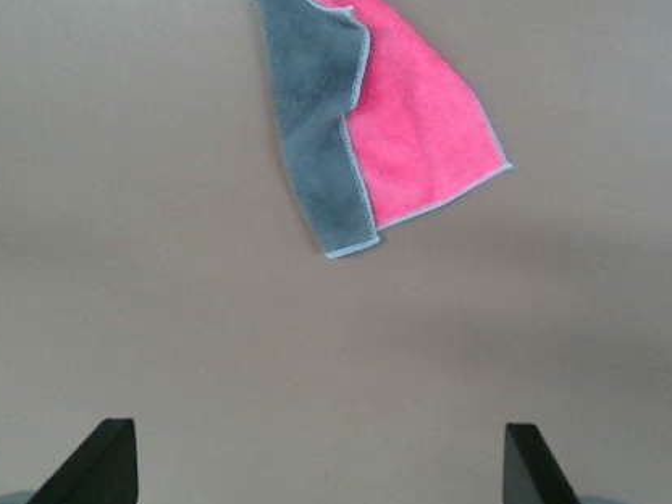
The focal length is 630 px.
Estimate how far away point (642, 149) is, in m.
0.507
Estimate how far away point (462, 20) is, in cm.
49.0
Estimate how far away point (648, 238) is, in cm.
52.2
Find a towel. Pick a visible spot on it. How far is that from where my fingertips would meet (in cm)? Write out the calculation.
Where the fingertips would meet: pixel (326, 435), depth: about 16.4 cm
Towel: pixel (364, 102), depth: about 50.1 cm
Forward = object depth - fingertip depth = 50.1 - 16.4 = 33.7 cm
Right of the fingertips: about 0.8 cm
Down from the fingertips: about -14.4 cm
Distance = sqrt(forward^2 + right^2 + down^2) = sqrt(33.7^2 + 0.8^2 + (-14.4)^2) = 36.7 cm
